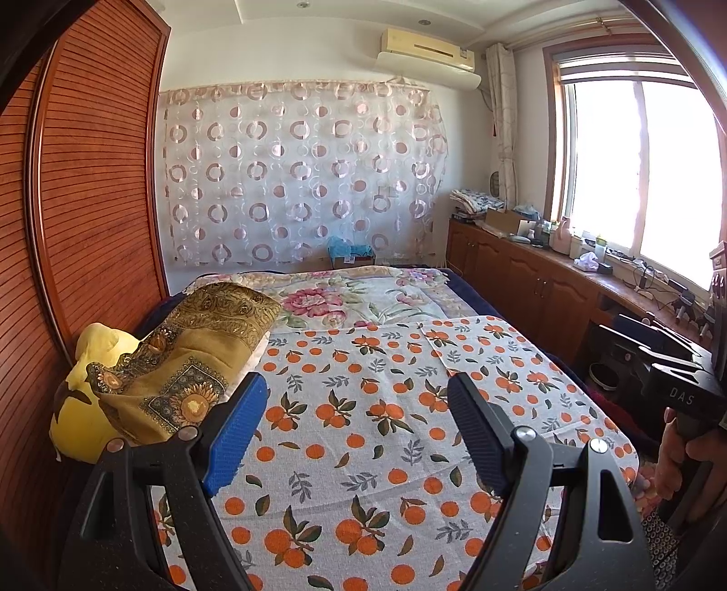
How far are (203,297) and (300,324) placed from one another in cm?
62.4

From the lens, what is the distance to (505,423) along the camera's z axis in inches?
3.00

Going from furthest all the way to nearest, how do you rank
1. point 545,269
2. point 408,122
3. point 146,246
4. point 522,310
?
point 408,122, point 522,310, point 545,269, point 146,246

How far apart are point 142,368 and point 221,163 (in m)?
1.904

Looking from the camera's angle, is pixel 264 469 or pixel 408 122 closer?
pixel 264 469

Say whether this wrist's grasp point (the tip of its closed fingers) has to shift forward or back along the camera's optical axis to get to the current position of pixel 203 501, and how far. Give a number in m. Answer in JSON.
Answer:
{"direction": "back", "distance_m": 0.084}

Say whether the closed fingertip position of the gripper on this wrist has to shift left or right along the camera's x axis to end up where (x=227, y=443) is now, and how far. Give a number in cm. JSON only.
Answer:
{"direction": "left", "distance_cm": 4.0}

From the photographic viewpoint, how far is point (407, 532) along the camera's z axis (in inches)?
7.52

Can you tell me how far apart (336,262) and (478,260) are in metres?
1.060

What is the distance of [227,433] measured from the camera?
74 millimetres

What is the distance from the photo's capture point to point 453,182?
6.892 feet

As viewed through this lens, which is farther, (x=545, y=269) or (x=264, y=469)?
(x=545, y=269)

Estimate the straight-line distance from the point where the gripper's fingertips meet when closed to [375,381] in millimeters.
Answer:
272

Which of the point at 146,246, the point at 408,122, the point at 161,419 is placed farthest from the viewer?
the point at 408,122

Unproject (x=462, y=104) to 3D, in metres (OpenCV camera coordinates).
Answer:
(0.892, -1.697, 1.816)

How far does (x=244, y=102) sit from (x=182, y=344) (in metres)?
2.004

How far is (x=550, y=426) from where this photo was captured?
291 mm

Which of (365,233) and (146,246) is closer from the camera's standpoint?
(146,246)

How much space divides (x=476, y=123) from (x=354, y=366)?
2.462 meters

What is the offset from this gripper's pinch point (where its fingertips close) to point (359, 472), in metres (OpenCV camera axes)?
(0.003, 0.140, 0.127)

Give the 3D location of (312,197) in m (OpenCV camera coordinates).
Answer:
(-0.326, -0.795, 1.959)

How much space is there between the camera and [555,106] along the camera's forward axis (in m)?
1.256

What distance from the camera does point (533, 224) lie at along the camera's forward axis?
5.317 ft

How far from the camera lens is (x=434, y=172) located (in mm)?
2024

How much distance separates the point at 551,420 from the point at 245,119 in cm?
223.8

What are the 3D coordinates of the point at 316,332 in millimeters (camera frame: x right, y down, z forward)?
(-73, 48, 496)

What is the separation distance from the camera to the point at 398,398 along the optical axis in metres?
0.361
